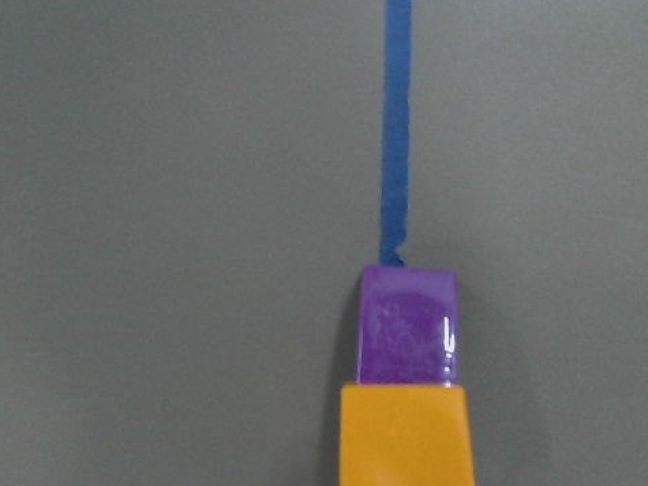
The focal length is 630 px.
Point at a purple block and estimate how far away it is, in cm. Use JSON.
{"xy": [404, 324], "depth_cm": 19.6}
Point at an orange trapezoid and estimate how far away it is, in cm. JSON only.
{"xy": [408, 470], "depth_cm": 14.8}
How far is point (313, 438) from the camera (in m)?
0.222
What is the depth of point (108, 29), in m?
0.237
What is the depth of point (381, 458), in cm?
14.9
